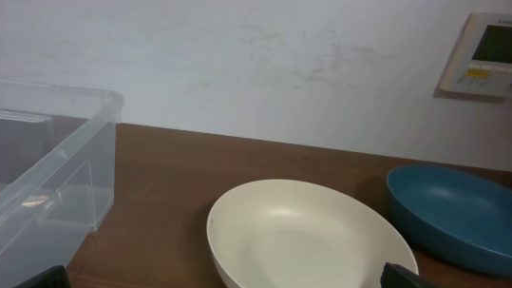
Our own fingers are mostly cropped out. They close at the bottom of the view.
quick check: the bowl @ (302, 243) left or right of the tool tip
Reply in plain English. My answer: right.
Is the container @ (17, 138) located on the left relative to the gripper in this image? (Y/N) Y
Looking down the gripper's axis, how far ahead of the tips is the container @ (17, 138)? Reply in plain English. 28.9 cm along the approach axis.
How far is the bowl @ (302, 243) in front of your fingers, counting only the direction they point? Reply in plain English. That'd be 22.3 cm.
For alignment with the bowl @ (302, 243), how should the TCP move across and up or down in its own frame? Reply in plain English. Go 9.7 cm right and 15.8 cm down.
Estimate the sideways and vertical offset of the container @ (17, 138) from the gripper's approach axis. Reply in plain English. It's 25.2 cm left and 5.1 cm down.
